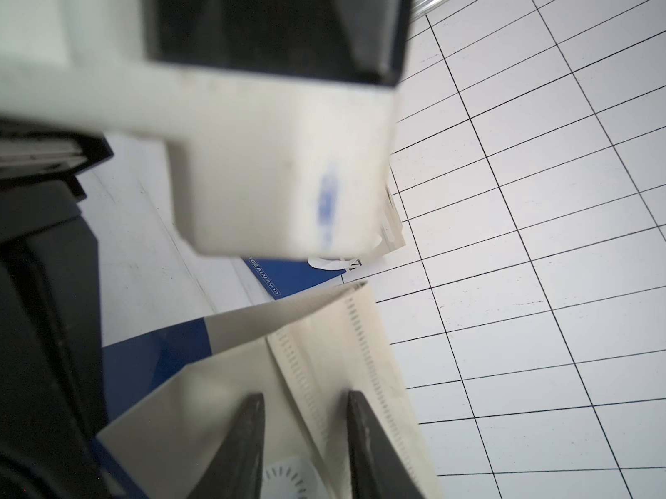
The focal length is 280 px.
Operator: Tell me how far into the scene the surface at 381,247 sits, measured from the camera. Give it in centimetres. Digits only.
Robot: 50
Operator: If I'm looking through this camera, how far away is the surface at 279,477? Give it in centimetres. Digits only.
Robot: 10
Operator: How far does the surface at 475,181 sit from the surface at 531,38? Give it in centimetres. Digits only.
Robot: 27
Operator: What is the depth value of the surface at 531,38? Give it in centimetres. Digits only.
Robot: 56
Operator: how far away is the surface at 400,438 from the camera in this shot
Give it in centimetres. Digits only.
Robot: 12
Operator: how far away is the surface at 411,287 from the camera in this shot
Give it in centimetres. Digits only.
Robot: 56
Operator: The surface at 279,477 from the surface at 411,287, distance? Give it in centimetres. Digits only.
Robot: 49
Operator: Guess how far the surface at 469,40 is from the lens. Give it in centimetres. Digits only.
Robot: 59
